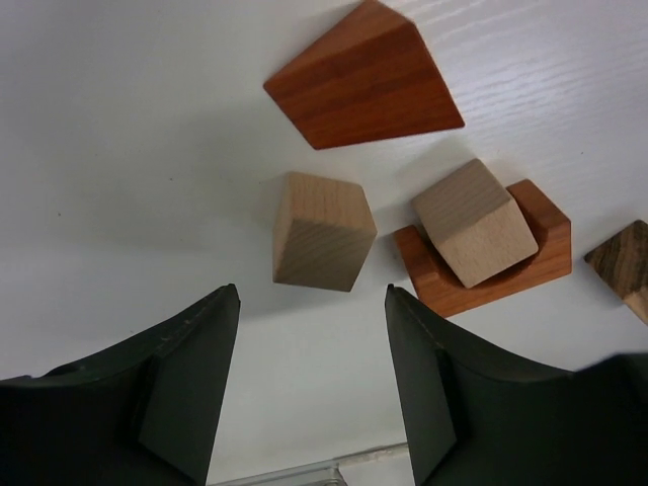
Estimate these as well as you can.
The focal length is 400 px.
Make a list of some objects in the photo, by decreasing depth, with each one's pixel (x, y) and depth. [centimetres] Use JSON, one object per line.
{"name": "dark brown wooden block", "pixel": [621, 261], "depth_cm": 17.8}
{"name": "reddish-brown wooden block", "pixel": [433, 281], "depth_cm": 15.0}
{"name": "light wooden cube", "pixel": [475, 225], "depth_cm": 13.4}
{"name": "light wooden cube", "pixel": [325, 229], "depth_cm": 13.0}
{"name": "reddish-brown wooden block", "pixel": [374, 76], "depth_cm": 9.9}

